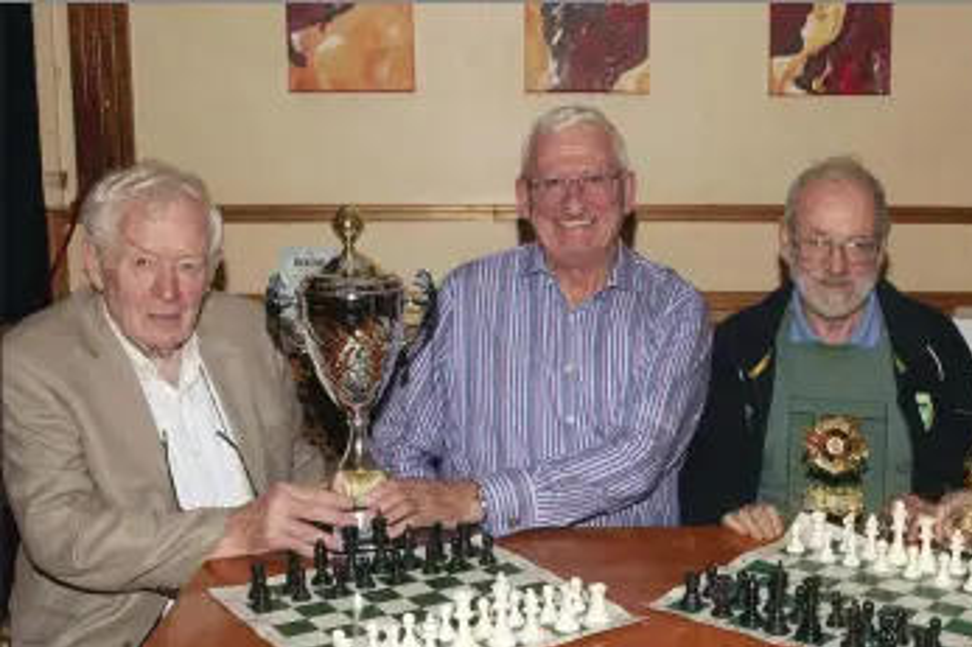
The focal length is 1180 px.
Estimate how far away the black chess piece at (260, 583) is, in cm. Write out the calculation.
Edge pixels: (256, 561), (261, 613)
Actual span: about 8.5 cm
Span in the image = sqrt((261 - 256)^2 + (613 - 561)^2) = 52 px
Distance from the camera = focal length * actual span / span in the image = 1180 * 8.5 / 52 = 192.9 cm
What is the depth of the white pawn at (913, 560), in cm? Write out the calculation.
Edge pixels: (912, 544), (912, 580)
Actual span: about 6.4 cm
Span in the image = 580 - 544 = 36 px
Distance from the camera = focal length * actual span / span in the image = 1180 * 6.4 / 36 = 209.8 cm
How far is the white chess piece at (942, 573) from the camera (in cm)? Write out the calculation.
Edge pixels: (940, 552), (949, 589)
Actual span: about 6.9 cm
Span in the image = sqrt((949 - 940)^2 + (589 - 552)^2) = 38 px
Distance from the camera = focal length * actual span / span in the image = 1180 * 6.9 / 38 = 214.3 cm
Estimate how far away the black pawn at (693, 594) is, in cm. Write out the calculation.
Edge pixels: (697, 571), (690, 612)
Actual span: about 6.9 cm
Span in the image = sqrt((697 - 690)^2 + (612 - 571)^2) = 42 px
Distance from the camera = focal length * actual span / span in the image = 1180 * 6.9 / 42 = 193.9 cm
